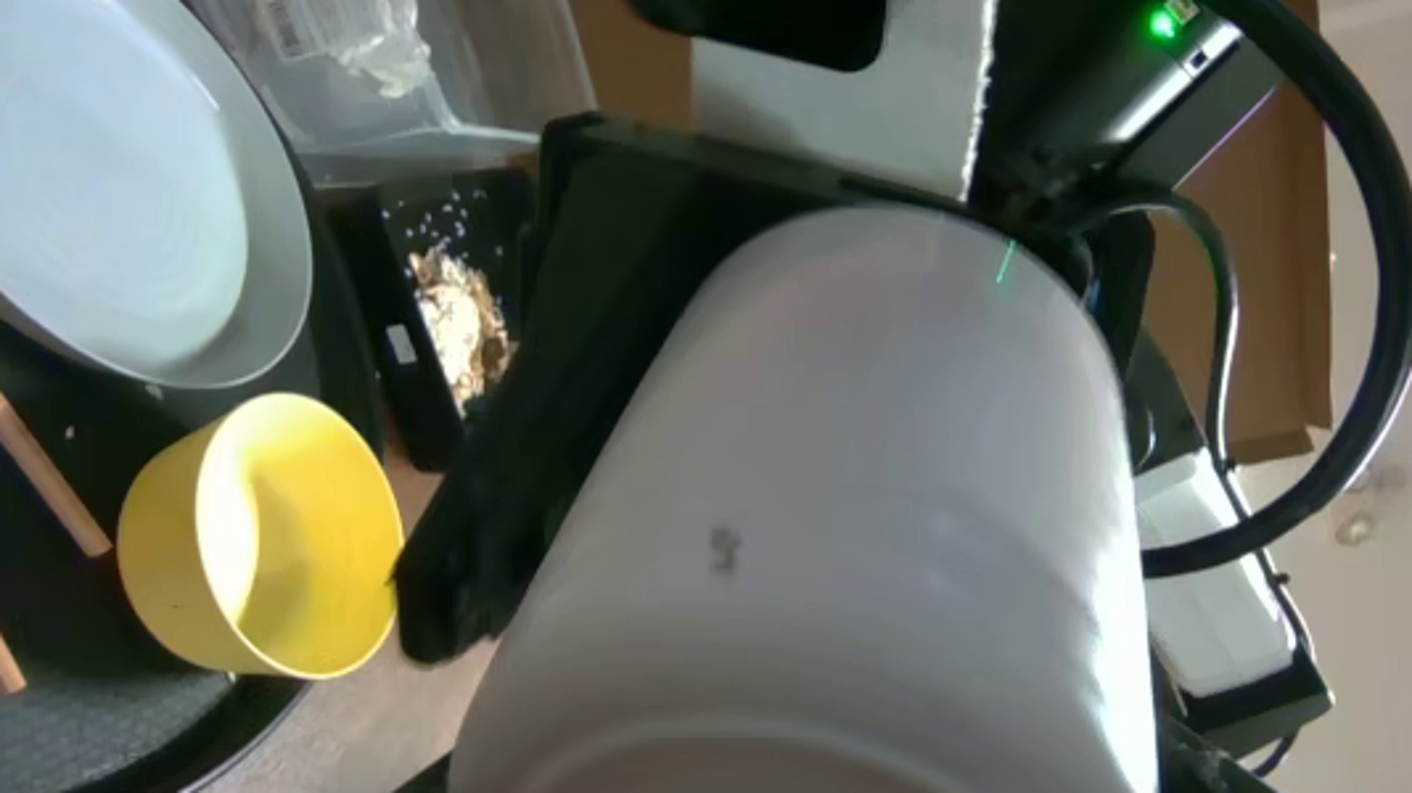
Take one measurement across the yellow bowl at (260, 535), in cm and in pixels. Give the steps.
True size ≈ 11.3 cm
Edge pixels: (248, 673), (272, 394)
Size in pixels = √((272 − 248)² + (673 − 394)²) = 280 px
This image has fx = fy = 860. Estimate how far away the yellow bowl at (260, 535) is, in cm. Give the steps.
Depth = focal length × true size ÷ size in pixels = 860 × 11.3 ÷ 280 = 34.7 cm
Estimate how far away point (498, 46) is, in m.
0.745
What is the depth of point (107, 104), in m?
0.354
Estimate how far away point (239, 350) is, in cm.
38.8
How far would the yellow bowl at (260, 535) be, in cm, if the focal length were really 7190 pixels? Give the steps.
Depth = focal length × true size ÷ size in pixels = 7190 × 11.3 ÷ 280 = 290.2 cm
